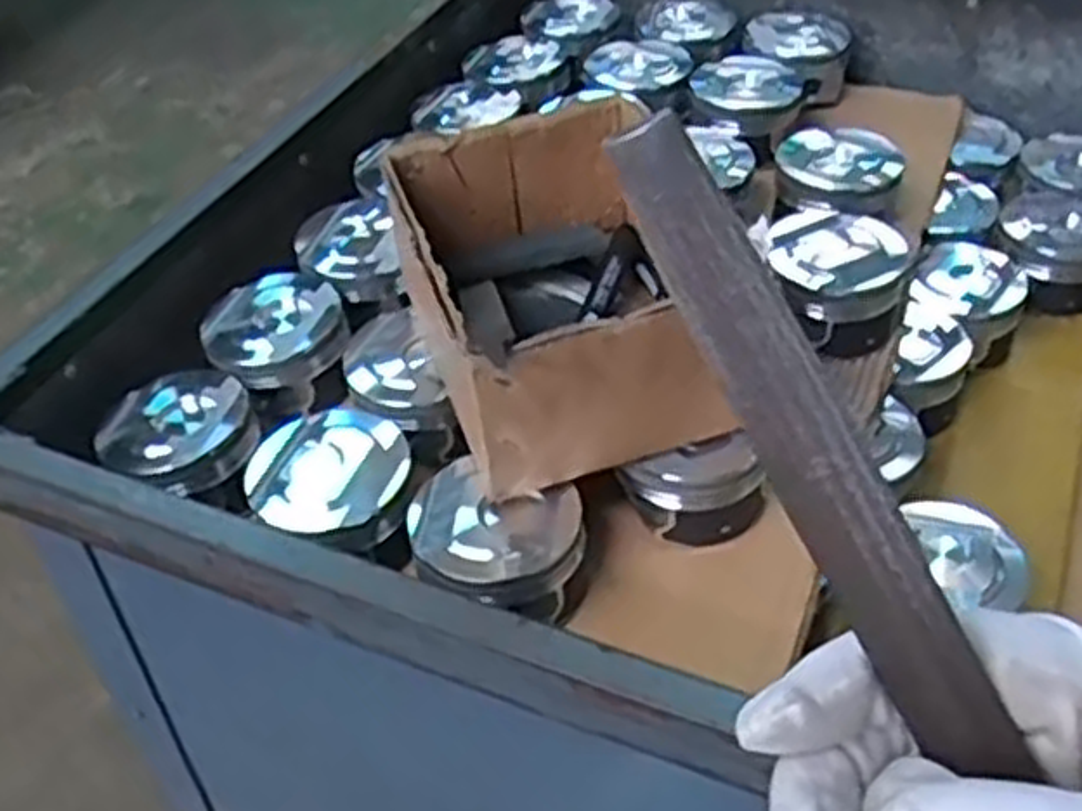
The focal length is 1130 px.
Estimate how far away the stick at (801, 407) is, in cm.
21.1
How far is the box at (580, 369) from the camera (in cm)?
59.9
